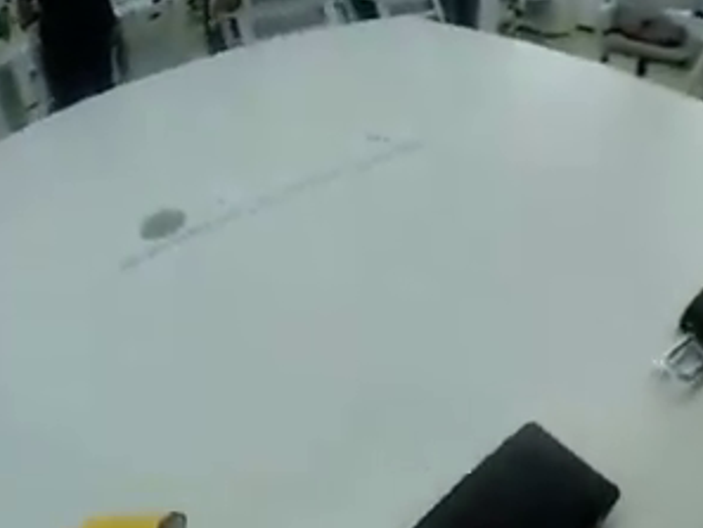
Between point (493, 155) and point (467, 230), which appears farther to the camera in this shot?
point (493, 155)

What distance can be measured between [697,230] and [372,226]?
26.4cm

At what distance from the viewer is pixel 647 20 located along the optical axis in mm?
2665

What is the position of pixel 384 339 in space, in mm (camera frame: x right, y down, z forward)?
(18, 42, 278)

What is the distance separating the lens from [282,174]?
45.4 cm

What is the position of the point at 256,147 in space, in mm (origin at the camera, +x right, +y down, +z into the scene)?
(-102, -120, 512)

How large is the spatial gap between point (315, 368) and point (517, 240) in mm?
174

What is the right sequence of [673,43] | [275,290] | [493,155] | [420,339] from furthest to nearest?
[673,43] → [493,155] → [275,290] → [420,339]

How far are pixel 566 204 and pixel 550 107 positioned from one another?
0.253 meters

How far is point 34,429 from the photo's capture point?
0.793ft

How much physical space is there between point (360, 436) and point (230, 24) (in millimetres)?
2772

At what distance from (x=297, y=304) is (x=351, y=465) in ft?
0.387

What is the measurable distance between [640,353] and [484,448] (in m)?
0.112

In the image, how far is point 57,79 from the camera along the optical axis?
1923 mm

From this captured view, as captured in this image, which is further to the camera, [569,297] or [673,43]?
[673,43]

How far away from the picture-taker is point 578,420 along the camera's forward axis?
0.716 ft

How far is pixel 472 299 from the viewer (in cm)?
29.8

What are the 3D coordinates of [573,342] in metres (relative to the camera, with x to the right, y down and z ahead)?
(0.124, 0.044, 0.260)

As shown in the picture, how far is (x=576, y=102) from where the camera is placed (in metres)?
0.585

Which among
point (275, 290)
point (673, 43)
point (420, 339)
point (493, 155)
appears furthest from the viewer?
point (673, 43)

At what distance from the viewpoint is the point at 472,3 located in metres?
3.762

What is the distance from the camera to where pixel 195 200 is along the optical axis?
0.431 metres

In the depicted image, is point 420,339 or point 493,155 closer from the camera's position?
point 420,339
